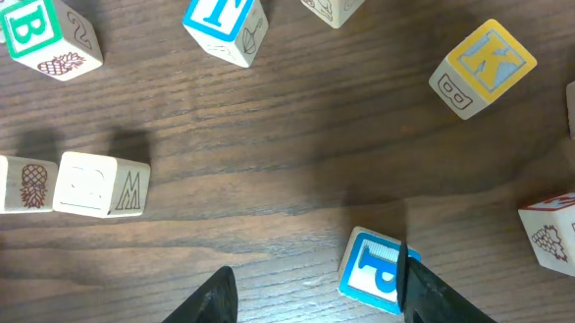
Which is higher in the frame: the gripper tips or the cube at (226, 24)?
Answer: The cube at (226, 24)
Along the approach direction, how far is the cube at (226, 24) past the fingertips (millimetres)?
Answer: 101 millimetres
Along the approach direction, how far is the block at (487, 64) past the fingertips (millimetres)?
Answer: 81 millimetres
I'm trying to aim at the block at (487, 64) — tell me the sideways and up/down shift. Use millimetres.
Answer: 80 millimetres to the right, 57 millimetres up
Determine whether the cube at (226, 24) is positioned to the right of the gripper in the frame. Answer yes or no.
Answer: No
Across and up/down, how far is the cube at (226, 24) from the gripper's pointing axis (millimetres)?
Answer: 42 millimetres to the left, 74 millimetres up
